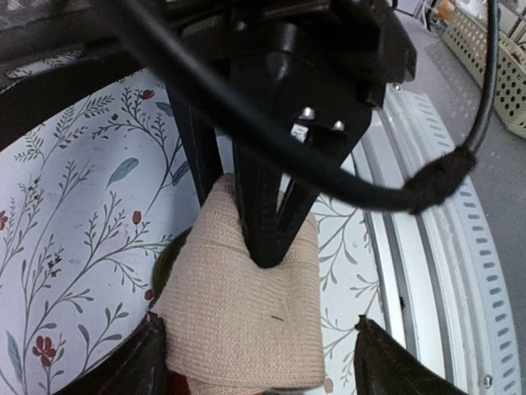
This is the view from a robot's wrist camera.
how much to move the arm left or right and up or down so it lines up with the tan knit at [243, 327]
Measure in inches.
left 0.2; up 0.5

